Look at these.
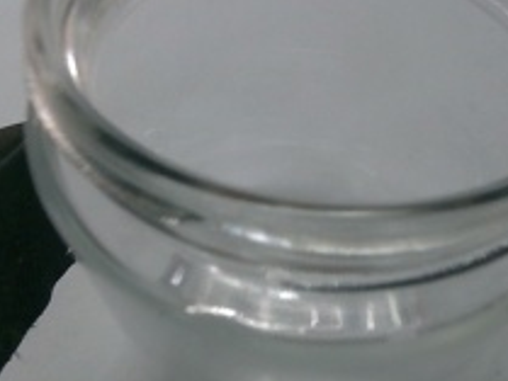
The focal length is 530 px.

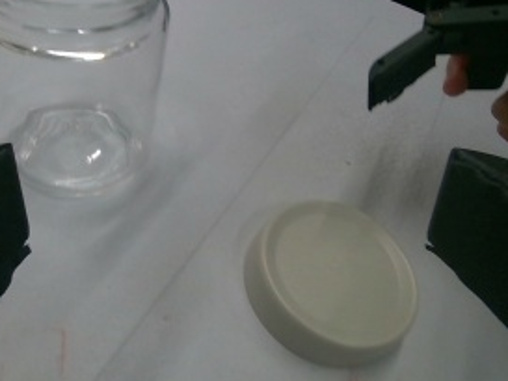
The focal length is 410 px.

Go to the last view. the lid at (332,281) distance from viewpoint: 7.8 in.
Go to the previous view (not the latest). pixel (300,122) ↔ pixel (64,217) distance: 4.9 in.
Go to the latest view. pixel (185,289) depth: 7.5 in.
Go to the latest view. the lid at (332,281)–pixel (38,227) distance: 5.7 in.
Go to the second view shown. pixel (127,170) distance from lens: 8.8 in.
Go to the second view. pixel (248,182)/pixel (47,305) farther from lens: Pixel (248,182).
